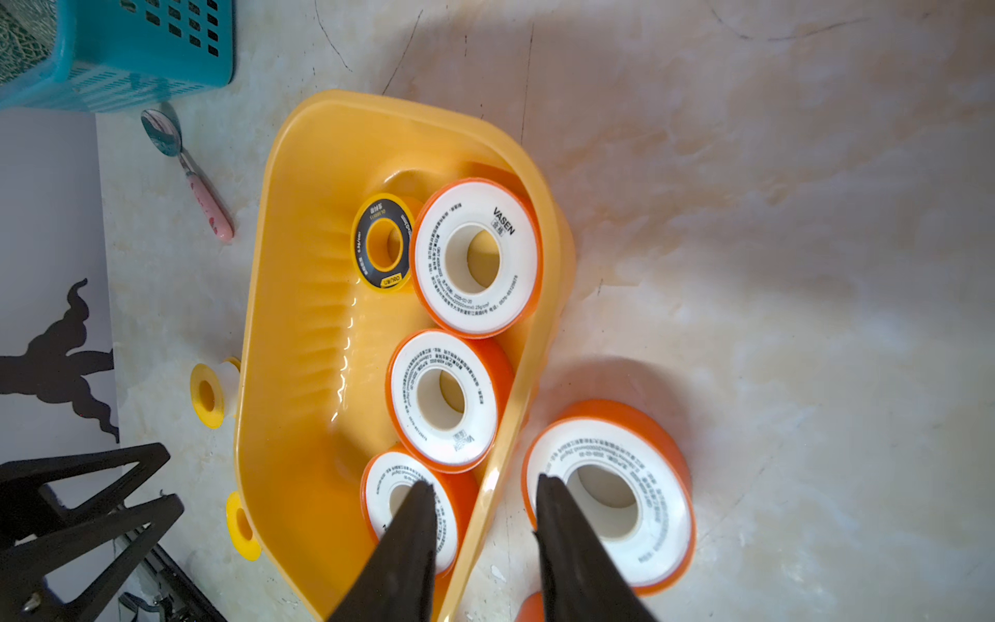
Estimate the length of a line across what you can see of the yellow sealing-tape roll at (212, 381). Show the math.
Real size ≈ 5.5 cm
Edges: (215, 367), (215, 428)
Size in pixels = 428 - 367 = 61 px
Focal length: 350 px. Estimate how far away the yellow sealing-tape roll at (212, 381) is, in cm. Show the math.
Depth = focal length × real size / size in pixels = 350 × 5.5 / 61 = 31.6 cm
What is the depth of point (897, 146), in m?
0.12
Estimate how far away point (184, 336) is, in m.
0.39
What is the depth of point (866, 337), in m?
0.12
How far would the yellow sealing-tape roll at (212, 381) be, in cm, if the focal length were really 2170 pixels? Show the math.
Depth = focal length × real size / size in pixels = 2170 × 5.5 / 61 = 195.7 cm
